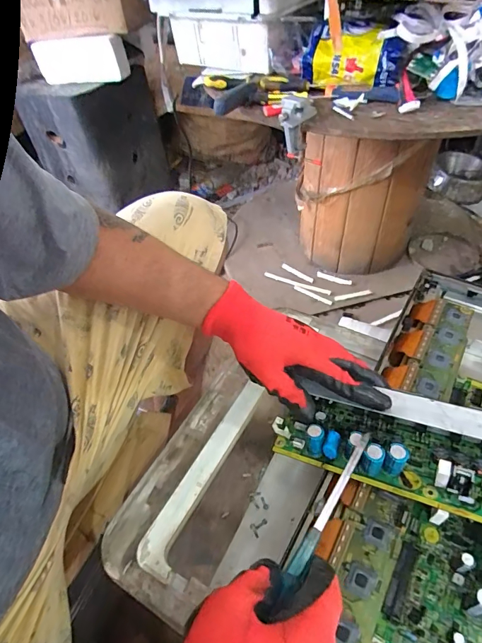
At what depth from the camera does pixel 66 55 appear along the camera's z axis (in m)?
1.08

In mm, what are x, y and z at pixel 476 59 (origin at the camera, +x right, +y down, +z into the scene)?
(339, -378, 574)

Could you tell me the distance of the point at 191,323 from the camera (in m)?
0.42

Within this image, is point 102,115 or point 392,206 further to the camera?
point 102,115

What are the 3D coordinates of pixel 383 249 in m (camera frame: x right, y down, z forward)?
(0.356, -0.181, 0.998)

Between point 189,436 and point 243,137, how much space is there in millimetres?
1187

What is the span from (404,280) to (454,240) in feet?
0.82

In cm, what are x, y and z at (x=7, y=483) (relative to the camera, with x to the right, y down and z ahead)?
(-16.2, 11.2, 27.6)

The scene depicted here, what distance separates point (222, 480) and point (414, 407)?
46.0cm

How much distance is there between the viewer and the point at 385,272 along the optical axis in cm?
105.4

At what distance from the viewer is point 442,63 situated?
597mm

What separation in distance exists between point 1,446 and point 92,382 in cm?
14.7

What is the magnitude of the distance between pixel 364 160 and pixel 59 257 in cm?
68.9

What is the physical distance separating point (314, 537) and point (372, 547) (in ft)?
0.31

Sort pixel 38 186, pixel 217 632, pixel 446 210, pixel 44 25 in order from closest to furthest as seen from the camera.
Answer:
pixel 217 632 → pixel 38 186 → pixel 44 25 → pixel 446 210

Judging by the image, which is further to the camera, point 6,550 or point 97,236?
point 97,236

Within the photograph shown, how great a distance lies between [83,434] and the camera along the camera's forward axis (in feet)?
1.30

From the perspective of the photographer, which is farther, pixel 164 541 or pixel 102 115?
pixel 102 115

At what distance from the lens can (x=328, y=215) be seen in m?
0.96

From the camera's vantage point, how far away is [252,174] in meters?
1.49

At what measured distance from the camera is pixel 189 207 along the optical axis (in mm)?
466

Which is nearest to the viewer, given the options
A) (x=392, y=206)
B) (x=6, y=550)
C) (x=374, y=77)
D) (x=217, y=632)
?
(x=217, y=632)

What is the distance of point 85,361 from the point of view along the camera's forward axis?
418 millimetres
